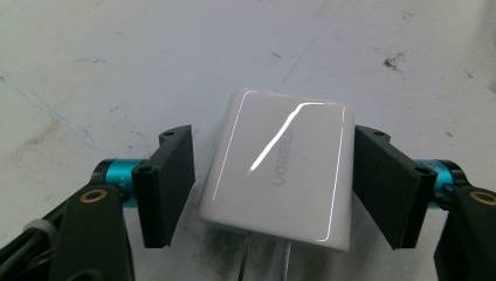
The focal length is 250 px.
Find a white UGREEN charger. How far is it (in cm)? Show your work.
Location: (277, 190)
Endpoints: (272, 235), (300, 97)
Apparent size = √((300 − 272)² + (235 − 97)²) = 141 px
Real size ≈ 4.4 cm
Depth = focal length × real size ÷ apparent size = 250 × 4.4 ÷ 141 = 7.8 cm
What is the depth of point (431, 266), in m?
0.093
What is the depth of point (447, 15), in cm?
14.3
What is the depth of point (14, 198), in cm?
11.0
